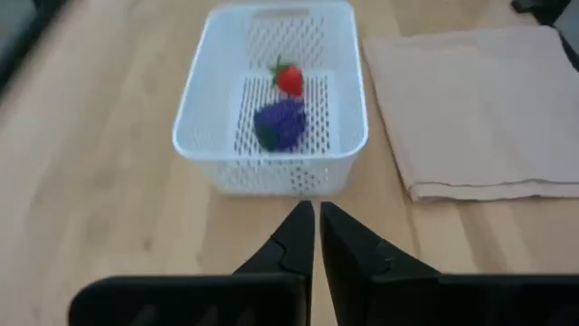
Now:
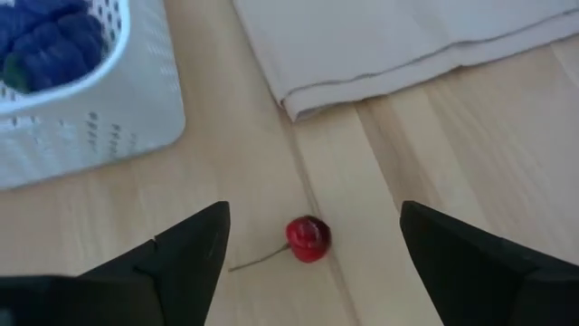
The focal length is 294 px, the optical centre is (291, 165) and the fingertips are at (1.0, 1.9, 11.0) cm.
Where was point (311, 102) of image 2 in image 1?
[430, 193]
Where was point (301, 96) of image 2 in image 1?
[424, 187]
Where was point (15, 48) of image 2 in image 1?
[280, 126]
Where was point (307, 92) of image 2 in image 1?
[428, 186]
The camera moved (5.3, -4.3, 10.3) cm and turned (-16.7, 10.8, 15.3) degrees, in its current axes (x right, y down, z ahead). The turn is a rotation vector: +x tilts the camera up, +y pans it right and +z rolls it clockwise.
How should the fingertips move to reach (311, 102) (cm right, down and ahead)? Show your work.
Match in image 1: (430, 193)
Lens distortion: small
With the camera's turn undone = (430, 193) rotated by (16.7, -10.8, -15.3) degrees = (362, 79)
Disparity in x = 362 - 311 = 51 px
Pixels from centre = 362 - 291 = 71 px
Depth = (focal length * move right - pixels from centre * move ahead) / disparity = (294 * 5.3 - 71 * 10.3) / 51 = (1558.2 - 731.3) / 51 = 826.9 / 51 = 16.2 cm
Right of the camera = (x - centre x) * depth / focal length = (311 - 291) * 16.2 / 294 = 1.1 cm
Down from the camera = (y - centre y) * depth / focal length = (102 - 165) * 16.2 / 294 = -3.5 cm
From the fingertips = (right, down, depth) - fingertips = (1.1, -3.5, 16.2) - (1.0, 1.9, 11.0) = (0.1, -5.4, 5.2) cm
Is that point where the fingertips would close? no
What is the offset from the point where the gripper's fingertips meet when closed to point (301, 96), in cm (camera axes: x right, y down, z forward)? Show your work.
Match in image 1: (424, 187)
Lens distortion: small
With the camera's turn undone = (424, 187) rotated by (16.7, -10.8, -15.3) degrees = (355, 74)
Disparity in x = 355 - 301 = 54 px
Pixels from centre = 355 - 291 = 64 px
Depth = (focal length * move right - pixels from centre * move ahead) / disparity = (294 * 5.3 - 64 * 10.3) / 54 = (1558.2 - 659.2) / 54 = 899 / 54 = 16.6 cm
Right of the camera = (x - centre x) * depth / focal length = (301 - 291) * 16.6 / 294 = 0.6 cm
Down from the camera = (y - centre y) * depth / focal length = (96 - 165) * 16.6 / 294 = -3.9 cm
From the fingertips = (right, down, depth) - fingertips = (0.6, -3.9, 16.6) - (1.0, 1.9, 11.0) = (-0.4, -5.8, 5.6) cm
Is that point where the fingertips would close? no
